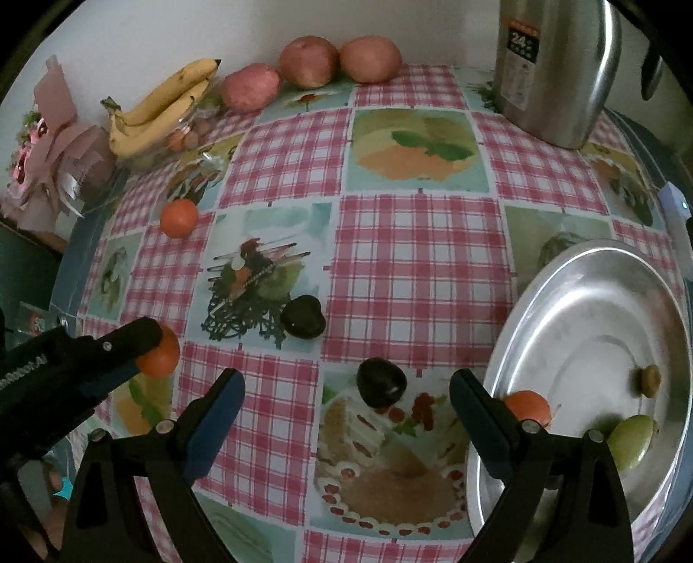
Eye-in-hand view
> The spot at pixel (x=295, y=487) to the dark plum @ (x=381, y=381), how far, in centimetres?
9.7 centimetres
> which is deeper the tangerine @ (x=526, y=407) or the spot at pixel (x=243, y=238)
the spot at pixel (x=243, y=238)
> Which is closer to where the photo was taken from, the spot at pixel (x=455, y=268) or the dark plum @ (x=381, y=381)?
the dark plum @ (x=381, y=381)
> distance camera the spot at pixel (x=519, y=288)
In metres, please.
0.146 metres
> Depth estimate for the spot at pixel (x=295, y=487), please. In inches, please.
5.5 inches
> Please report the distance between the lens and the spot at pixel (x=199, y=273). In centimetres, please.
20.4 centimetres
